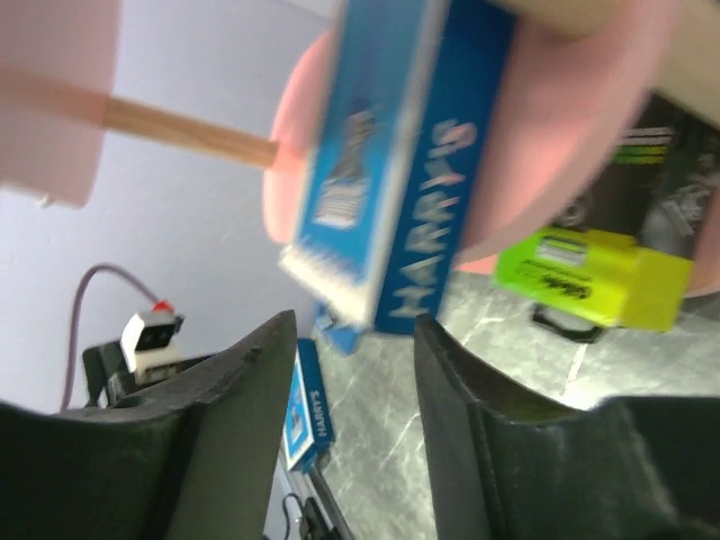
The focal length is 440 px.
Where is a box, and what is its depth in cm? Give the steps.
Position in the image: (308, 435)
Opposite edges: (308, 340), (308, 470)
Size in pixels = 470 - 340 = 130 px
Physical size ≈ 21.1 cm
Depth = focal length · physical size / size in pixels = 440 · 21.1 / 130 = 71.4 cm
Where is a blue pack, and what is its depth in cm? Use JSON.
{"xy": [421, 62], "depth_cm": 15.8}
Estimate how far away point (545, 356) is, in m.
0.363
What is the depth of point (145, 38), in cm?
61.8
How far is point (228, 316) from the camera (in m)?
0.769
